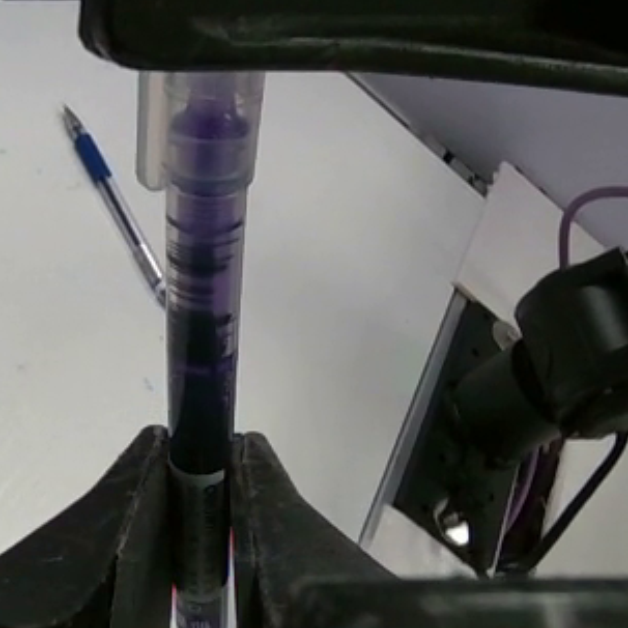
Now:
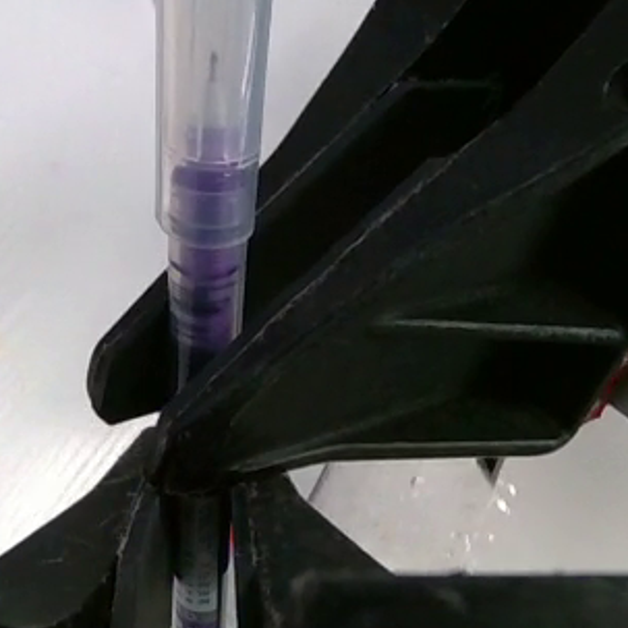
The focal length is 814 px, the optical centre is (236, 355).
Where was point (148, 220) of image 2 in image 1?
[114, 405]
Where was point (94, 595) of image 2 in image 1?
on the gripper
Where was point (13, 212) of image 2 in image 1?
out of view
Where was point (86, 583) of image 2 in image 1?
on the gripper
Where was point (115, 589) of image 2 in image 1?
on the gripper
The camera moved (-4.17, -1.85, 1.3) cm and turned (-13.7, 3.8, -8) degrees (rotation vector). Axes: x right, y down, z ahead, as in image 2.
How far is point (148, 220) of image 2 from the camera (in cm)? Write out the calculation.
In image 1: (114, 405)
Lens distortion: small
Without the rotation = (114, 405) rotated by (13.7, -3.8, 8) degrees = (63, 187)
Disparity in x = 63 − 148 = -85 px
Pixels from centre = 63 − 236 = -173 px
Depth = (focal length × move right − pixels from centre × move ahead) ÷ disparity = (814 × (-4.17) − (-173) × 1.3) ÷ (-85) = (-3394.38 − (-224.9)) ÷ (-85) = -3169.48 ÷ (-85) = 37.3 cm
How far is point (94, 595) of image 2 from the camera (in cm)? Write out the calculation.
In image 1: it moves with the camera, so can't triangulate
Depth ≈ 7.4 cm
